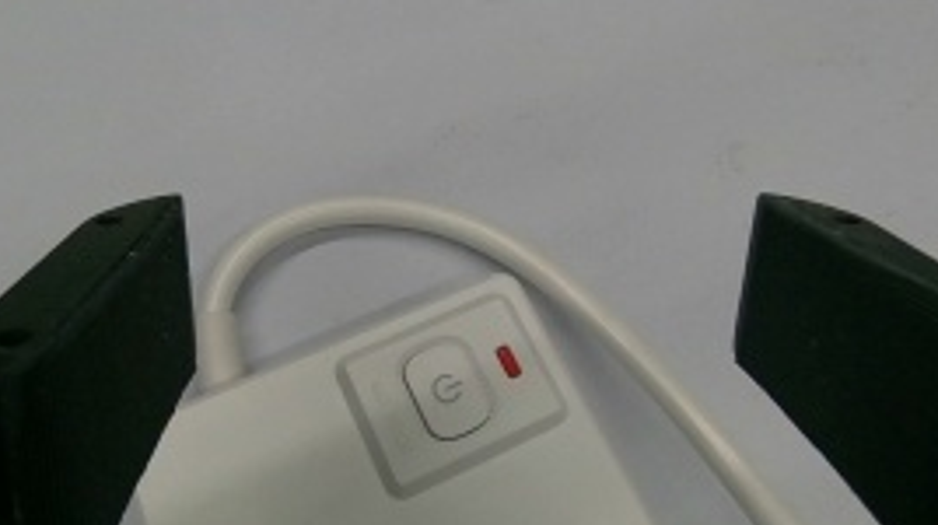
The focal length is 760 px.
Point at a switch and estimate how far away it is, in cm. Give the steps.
Pixel: (446, 383)
Edges: (427, 347), (469, 431)
Apparent span = √((469 − 427)² + (431 − 347)²) = 94 px
Actual span ≈ 1.8 cm
Depth = focal length × actual span / apparent span = 760 × 1.8 / 94 = 14.6 cm
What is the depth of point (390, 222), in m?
0.19
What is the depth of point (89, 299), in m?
0.08
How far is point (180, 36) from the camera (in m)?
0.21
